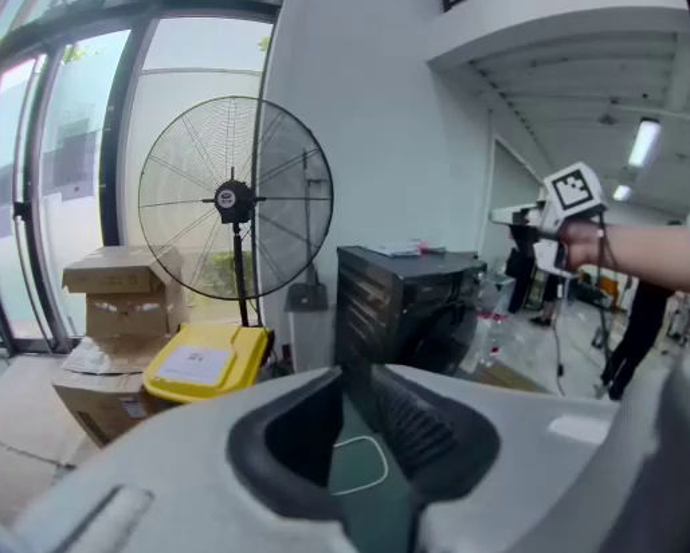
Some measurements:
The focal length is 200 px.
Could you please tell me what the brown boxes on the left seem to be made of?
They seem to be made of cardboard.
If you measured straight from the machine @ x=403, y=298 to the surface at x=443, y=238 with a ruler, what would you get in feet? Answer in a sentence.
The estimated distance from the surface at x=443, y=238 to the machine @ x=403, y=298 is 5.2 feet.
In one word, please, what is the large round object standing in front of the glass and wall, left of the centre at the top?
Fan
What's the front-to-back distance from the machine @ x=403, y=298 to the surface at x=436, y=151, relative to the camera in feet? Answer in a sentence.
From the viewpoint, the surface at x=436, y=151 is farther than the machine @ x=403, y=298 by approximately 2.9 feet.
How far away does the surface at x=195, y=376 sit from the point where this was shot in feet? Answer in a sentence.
In this image, the depth of the surface at x=195, y=376 is roughly 1.5 feet.
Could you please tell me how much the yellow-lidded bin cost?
I'm afraid I can't tell its price from the photo.
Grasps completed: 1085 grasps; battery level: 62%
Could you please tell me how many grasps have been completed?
1085 grasps
